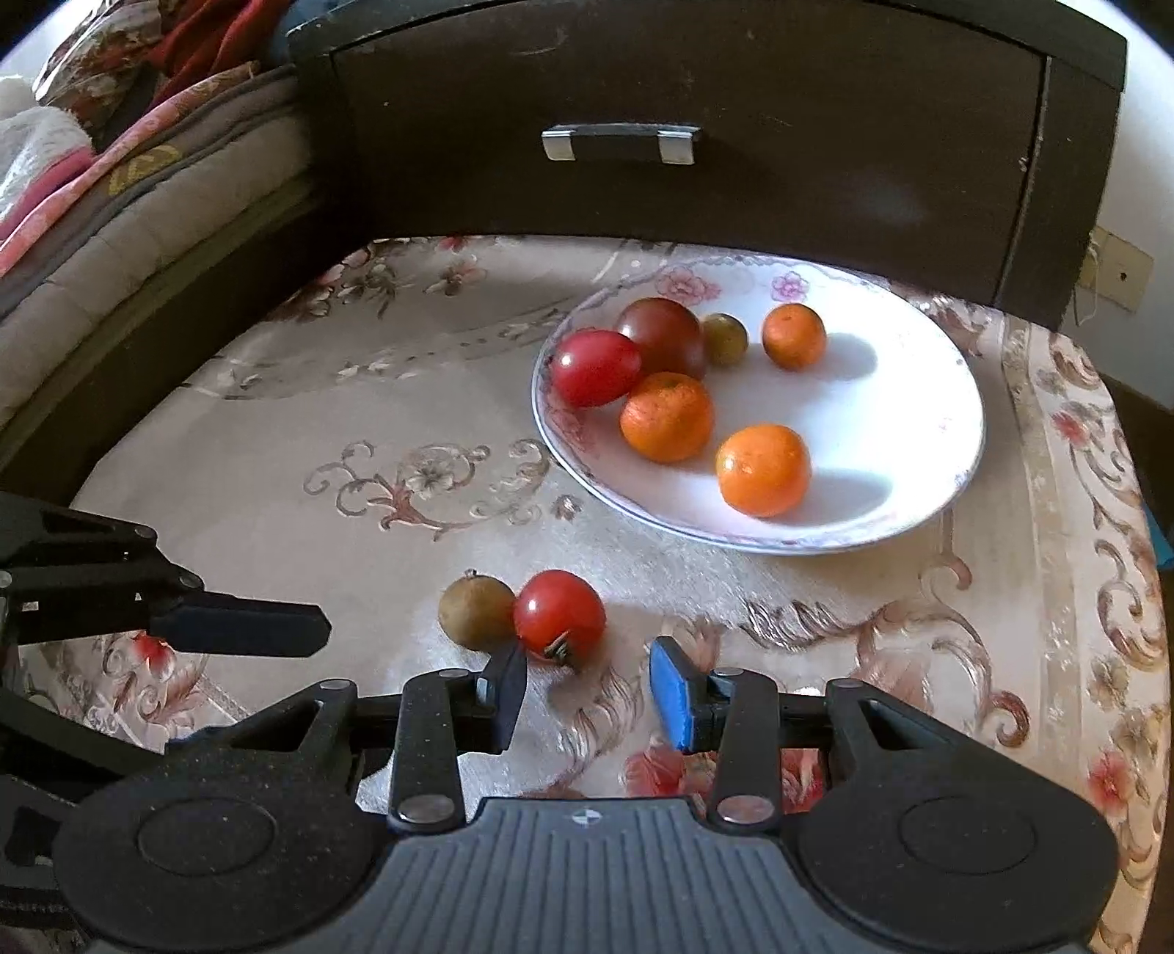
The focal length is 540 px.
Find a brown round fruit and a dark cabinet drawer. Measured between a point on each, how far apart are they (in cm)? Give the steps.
Brown round fruit: pixel (475, 610), depth ≈ 17.0 cm
Dark cabinet drawer: pixel (660, 117), depth ≈ 24.4 cm
Difference in the image plane ≈ 26.6 cm
Depth difference = 24.4 - 17.0 = 7.4 cm
Distance = √(difference in the image plane² + depth difference²) = √(26.6² + 7.4²) = 27.6 cm
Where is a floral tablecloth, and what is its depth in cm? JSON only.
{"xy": [294, 514], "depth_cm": 23.3}
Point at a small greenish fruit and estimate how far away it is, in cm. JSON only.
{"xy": [726, 340], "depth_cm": 22.8}
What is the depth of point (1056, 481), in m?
0.180
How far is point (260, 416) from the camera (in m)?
0.281
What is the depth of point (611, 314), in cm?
24.8
